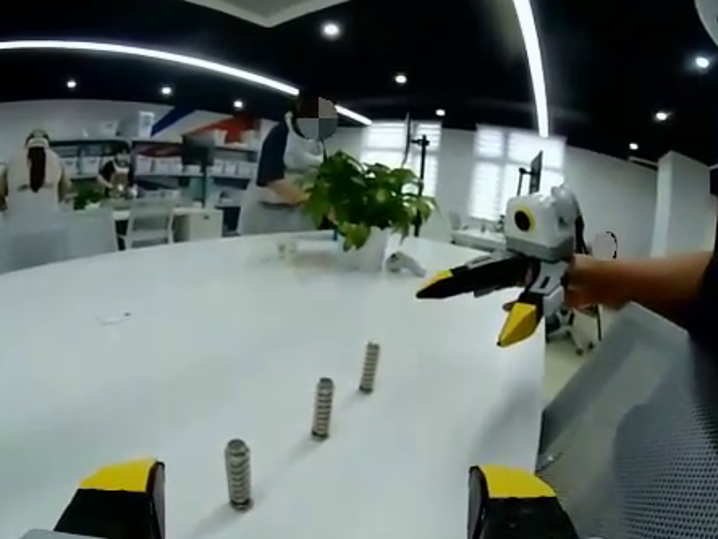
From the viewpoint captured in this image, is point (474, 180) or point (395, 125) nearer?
point (474, 180)

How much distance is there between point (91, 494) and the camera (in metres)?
0.056

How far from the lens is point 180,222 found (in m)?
2.991

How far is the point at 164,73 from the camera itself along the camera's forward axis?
396.0 cm

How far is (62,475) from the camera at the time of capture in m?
0.145

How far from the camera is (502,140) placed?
4.757 m

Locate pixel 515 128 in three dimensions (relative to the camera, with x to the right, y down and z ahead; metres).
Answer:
(2.458, -2.237, 4.630)

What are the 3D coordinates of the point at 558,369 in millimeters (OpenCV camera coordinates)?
(1534, 701, 2187)

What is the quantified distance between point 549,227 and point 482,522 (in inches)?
12.37

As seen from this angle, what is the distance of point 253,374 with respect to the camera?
0.354 m

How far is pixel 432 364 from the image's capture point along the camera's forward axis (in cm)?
43.8

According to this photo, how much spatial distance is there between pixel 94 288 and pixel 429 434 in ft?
2.243

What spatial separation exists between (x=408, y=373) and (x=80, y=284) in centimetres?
71.2

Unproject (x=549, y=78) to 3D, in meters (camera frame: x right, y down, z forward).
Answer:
(2.269, -2.293, 3.105)

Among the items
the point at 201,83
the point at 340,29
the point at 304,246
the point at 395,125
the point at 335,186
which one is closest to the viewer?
the point at 335,186

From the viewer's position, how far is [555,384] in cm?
195.0

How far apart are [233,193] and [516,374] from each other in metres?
5.107

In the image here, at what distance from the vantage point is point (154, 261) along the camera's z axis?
84.2 cm

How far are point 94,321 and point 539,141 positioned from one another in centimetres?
555.6

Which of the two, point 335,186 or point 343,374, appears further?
point 335,186

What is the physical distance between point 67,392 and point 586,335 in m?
3.774

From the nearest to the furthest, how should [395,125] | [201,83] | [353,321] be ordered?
[353,321], [201,83], [395,125]
